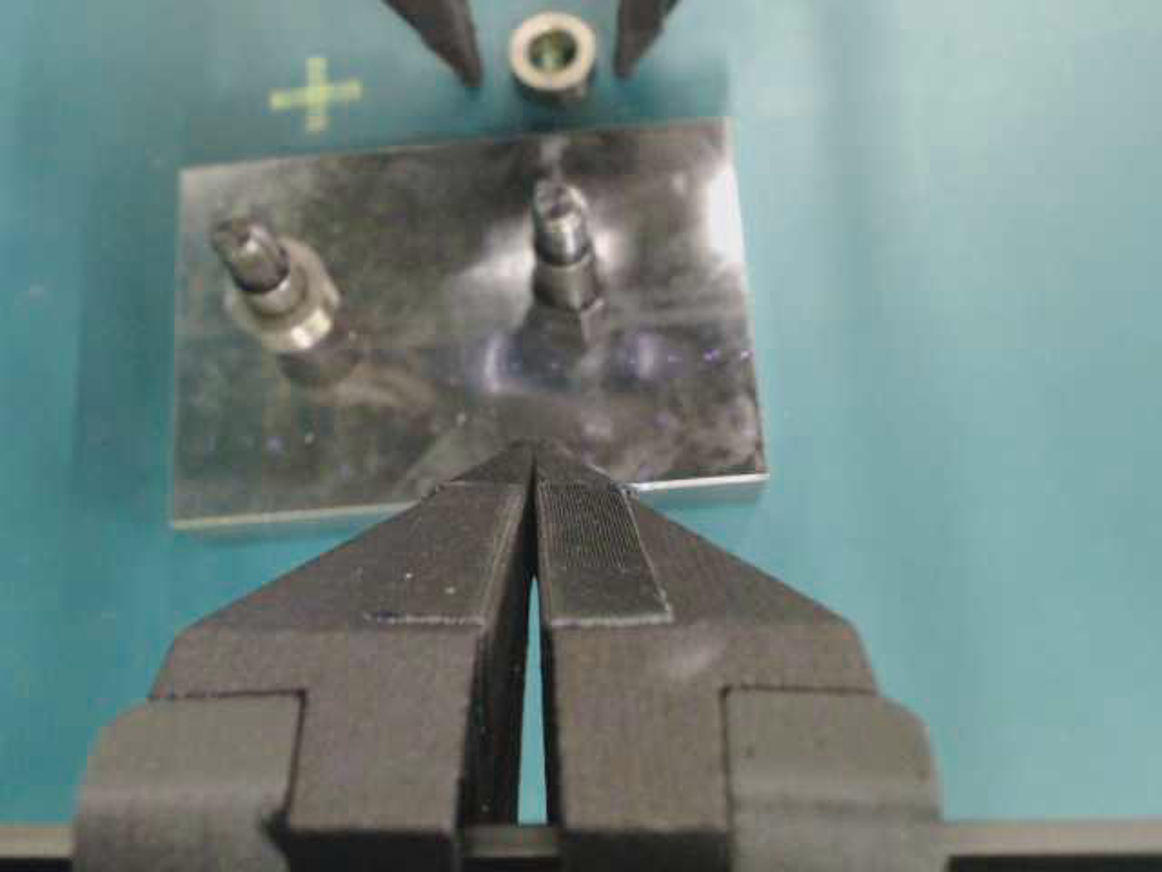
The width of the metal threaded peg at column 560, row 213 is 0.4 inches.
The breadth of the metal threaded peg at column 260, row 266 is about 0.5 inches.
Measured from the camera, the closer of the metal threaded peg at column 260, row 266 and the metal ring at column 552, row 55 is the metal threaded peg.
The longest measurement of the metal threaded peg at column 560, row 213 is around 0.8 inches.
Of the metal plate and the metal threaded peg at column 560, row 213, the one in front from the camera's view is the metal threaded peg.
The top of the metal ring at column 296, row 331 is 2.1 inches above the tabletop.
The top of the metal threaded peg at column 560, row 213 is 3.0 inches above the tabletop.
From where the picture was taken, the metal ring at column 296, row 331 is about 10.9 inches away.
